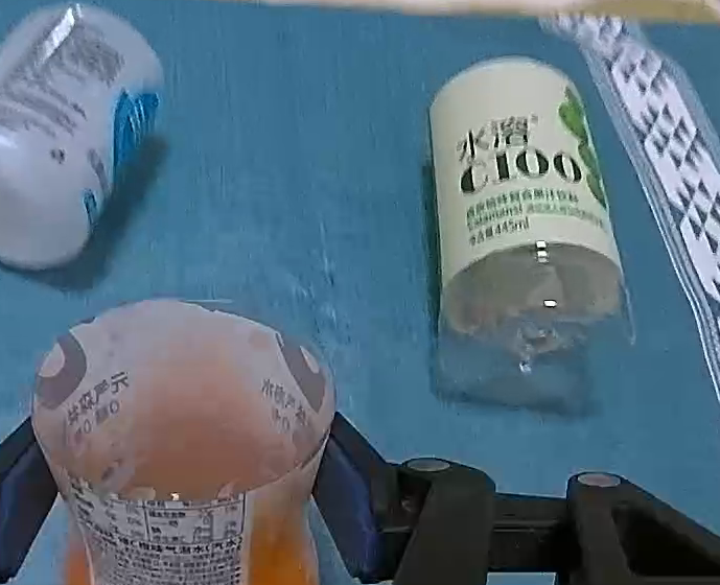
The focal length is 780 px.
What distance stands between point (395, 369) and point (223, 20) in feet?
0.61

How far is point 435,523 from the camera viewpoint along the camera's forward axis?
0.09m

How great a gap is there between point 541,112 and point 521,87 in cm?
1.4

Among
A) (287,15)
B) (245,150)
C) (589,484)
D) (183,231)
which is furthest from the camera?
(287,15)

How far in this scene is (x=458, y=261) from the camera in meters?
0.25

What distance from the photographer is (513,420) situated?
10.46 inches

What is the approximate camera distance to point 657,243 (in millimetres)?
328

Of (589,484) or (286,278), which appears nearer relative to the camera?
(589,484)

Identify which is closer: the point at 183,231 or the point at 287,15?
the point at 183,231

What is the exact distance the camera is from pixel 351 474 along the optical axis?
0.381 ft

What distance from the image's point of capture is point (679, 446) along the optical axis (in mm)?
276

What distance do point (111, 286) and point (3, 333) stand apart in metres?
0.04

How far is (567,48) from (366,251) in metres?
0.20

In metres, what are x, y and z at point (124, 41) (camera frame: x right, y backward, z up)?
(-0.078, -0.247, 0.086)

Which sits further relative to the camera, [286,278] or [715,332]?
[715,332]

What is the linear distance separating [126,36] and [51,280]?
0.09 m

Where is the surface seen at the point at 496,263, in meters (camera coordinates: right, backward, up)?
(0.042, -0.238, 0.008)

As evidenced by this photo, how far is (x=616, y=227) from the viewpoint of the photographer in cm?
32.7

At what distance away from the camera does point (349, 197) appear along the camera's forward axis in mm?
300

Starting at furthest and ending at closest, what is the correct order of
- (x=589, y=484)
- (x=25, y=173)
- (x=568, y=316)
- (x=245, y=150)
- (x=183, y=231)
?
(x=245, y=150) → (x=183, y=231) → (x=568, y=316) → (x=25, y=173) → (x=589, y=484)

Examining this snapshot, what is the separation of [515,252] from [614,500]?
14.3 centimetres

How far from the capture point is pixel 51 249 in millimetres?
232

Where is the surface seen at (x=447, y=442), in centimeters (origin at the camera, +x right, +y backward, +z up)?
(3.0, -25.5, -4.9)
